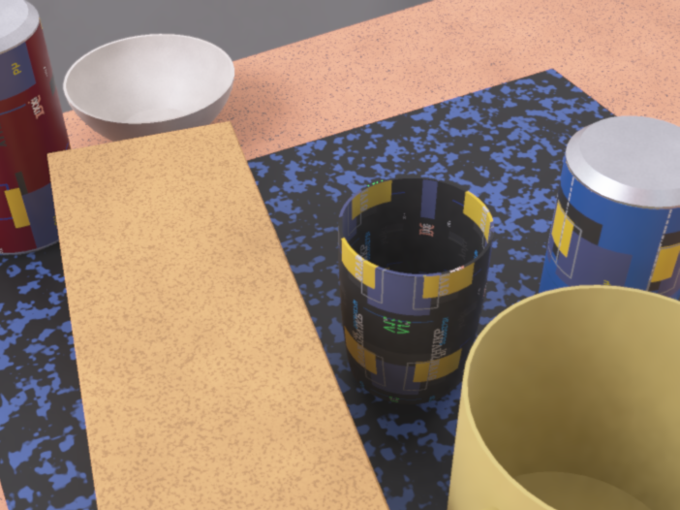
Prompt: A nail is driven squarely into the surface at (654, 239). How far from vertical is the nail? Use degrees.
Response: 90 degrees

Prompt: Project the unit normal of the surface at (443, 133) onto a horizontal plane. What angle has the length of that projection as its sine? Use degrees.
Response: 0 degrees

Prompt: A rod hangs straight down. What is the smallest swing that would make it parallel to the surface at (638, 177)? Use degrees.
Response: 90 degrees

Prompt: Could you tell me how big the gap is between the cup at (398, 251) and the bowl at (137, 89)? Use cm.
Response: 15.8 centimeters

